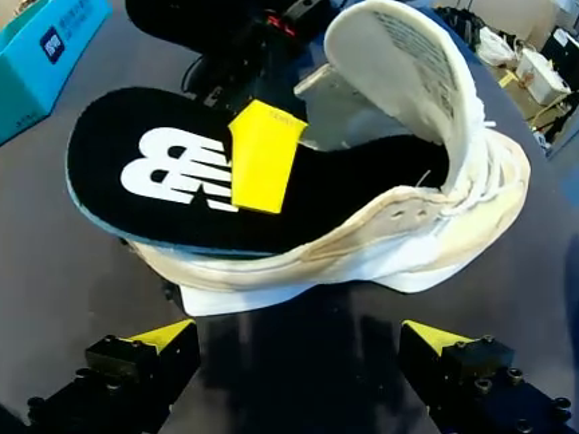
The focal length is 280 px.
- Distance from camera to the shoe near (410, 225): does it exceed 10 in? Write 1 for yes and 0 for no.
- 0
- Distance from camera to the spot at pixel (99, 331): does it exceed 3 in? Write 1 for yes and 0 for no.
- 1
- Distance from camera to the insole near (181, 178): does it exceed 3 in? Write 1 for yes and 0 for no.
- 1
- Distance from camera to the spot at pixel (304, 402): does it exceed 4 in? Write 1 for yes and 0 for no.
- 1
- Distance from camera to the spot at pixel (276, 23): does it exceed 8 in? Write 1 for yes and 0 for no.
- 0
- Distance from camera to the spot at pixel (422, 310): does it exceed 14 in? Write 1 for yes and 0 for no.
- 0
